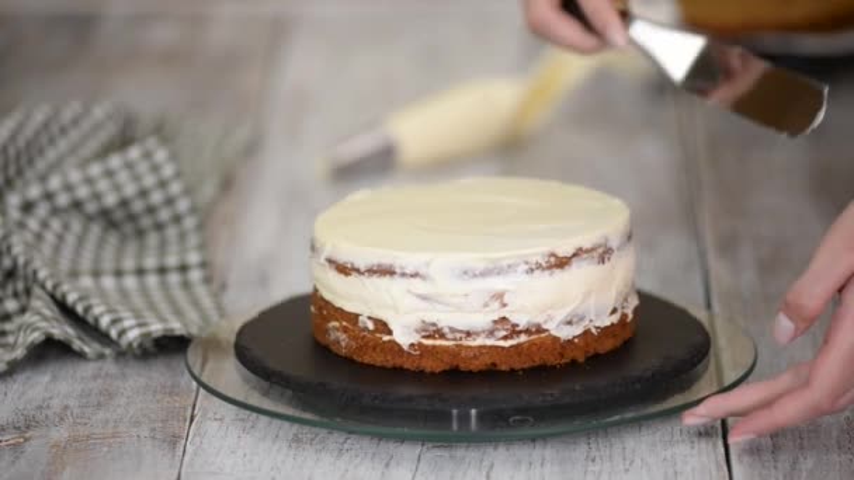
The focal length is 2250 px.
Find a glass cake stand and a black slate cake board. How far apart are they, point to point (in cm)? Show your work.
Glass cake stand: at (461, 420), depth: about 115.8 cm
Black slate cake board: at (563, 386), depth: about 117.5 cm
Offset in the image plane: about 5.6 cm
Depth offset = 117.5 - 115.8 = 1.7 cm
Total distance = sqrt(offset in the image plane^2 + depth offset^2) = sqrt(5.6^2 + 1.7^2) = 5.9 cm
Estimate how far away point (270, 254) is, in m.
1.640
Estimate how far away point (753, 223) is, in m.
1.686
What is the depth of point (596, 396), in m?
1.167
